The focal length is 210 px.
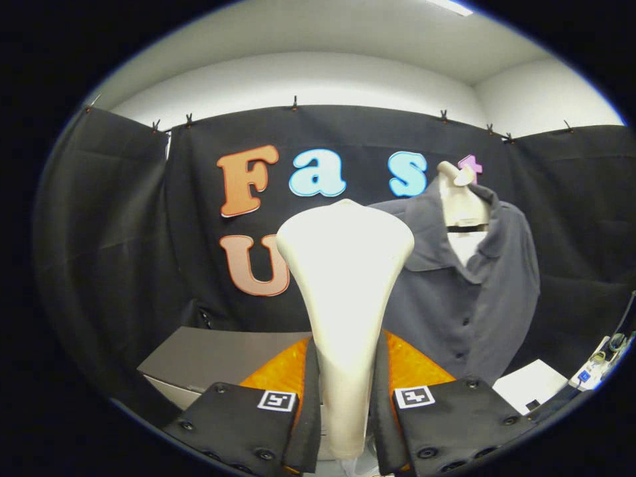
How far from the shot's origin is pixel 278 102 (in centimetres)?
90.0

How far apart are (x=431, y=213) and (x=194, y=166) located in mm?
1057

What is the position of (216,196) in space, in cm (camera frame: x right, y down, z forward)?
(-48.7, -22.6, 91.0)

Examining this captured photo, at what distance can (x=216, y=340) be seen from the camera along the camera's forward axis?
1.737 ft

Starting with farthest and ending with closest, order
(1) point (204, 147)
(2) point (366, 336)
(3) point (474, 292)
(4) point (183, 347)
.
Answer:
1. (1) point (204, 147)
2. (4) point (183, 347)
3. (3) point (474, 292)
4. (2) point (366, 336)

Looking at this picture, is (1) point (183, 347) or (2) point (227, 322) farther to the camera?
(2) point (227, 322)

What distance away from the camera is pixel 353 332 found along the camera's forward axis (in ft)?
0.384

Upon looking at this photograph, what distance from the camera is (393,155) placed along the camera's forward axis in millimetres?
906

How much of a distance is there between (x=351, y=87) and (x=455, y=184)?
109.9 centimetres

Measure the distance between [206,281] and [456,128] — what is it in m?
1.710

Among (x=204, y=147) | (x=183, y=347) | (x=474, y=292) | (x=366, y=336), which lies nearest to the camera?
(x=366, y=336)

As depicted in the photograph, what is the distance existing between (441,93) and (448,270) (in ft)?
5.185

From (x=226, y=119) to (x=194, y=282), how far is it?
967mm

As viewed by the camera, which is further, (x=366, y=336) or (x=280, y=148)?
(x=280, y=148)

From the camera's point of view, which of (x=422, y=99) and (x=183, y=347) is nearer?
(x=183, y=347)

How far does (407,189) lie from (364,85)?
0.821m

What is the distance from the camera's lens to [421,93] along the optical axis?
0.960 meters

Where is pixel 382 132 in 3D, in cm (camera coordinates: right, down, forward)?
(30.0, -60.6, 90.0)

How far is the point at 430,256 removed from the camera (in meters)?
0.290

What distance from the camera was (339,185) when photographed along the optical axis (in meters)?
0.929

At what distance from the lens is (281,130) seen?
89.2 centimetres

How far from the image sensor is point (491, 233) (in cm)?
28.6

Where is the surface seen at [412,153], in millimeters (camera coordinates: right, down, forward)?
(452, -491, 902)
